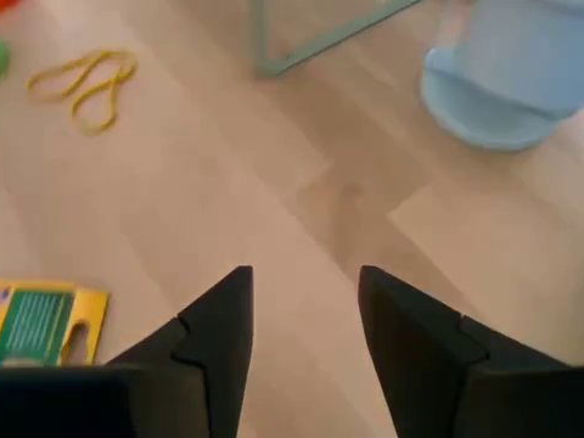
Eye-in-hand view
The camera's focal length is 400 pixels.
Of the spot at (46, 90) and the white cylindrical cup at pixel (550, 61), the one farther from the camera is the spot at (46, 90).
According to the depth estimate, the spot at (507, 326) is 231 millimetres from the camera.
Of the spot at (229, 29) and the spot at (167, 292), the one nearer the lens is the spot at (167, 292).
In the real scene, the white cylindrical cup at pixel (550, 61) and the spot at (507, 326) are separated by 148 millimetres, point to point.
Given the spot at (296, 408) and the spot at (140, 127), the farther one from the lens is the spot at (140, 127).
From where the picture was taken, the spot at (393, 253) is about 247 millimetres away.
